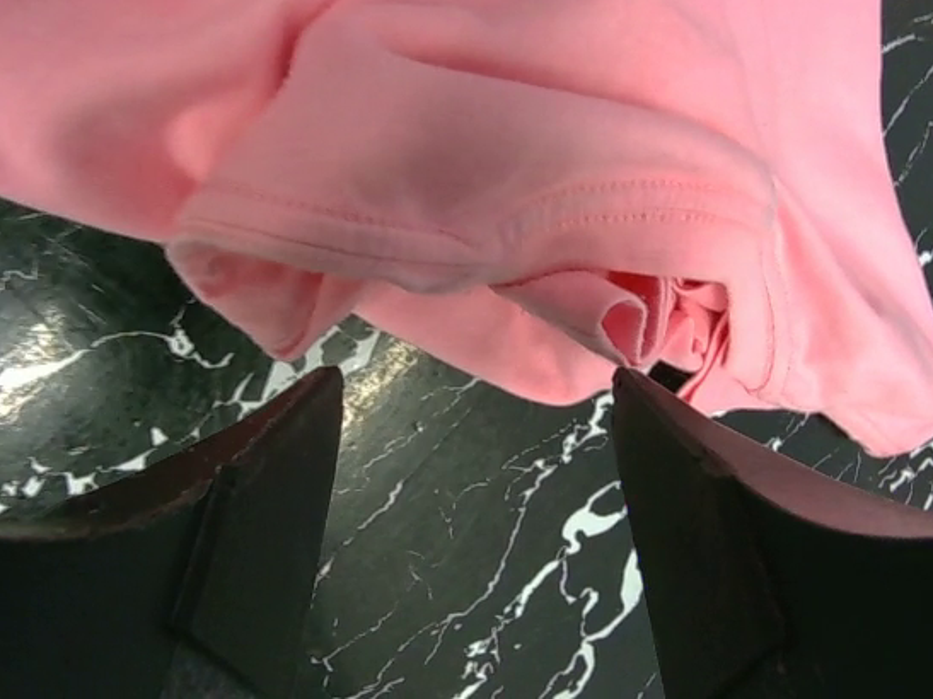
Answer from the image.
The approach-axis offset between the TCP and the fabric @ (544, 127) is 2.7 centimeters.
